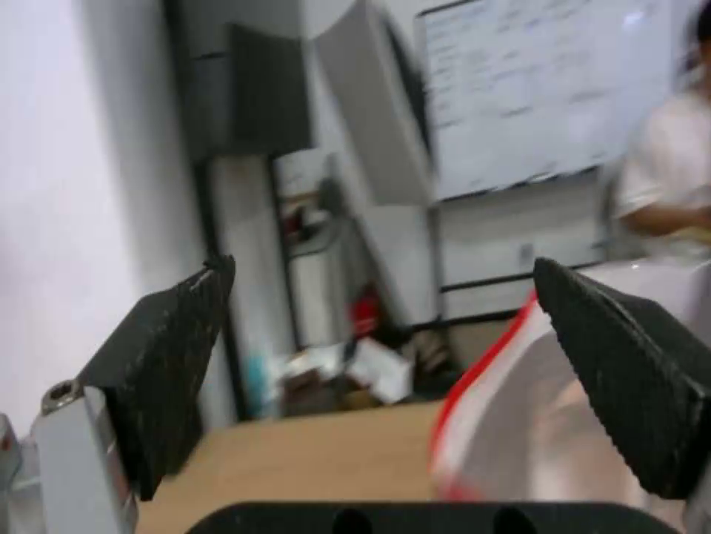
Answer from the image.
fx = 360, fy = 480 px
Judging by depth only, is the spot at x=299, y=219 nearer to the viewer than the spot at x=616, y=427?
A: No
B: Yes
A
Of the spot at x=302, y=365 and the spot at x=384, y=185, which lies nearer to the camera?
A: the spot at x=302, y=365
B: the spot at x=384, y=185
A
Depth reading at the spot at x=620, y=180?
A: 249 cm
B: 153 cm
B
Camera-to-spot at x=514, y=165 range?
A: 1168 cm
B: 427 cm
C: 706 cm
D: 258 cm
D
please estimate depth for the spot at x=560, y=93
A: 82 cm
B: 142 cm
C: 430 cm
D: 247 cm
D
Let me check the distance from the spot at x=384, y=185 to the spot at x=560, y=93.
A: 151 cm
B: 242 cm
A
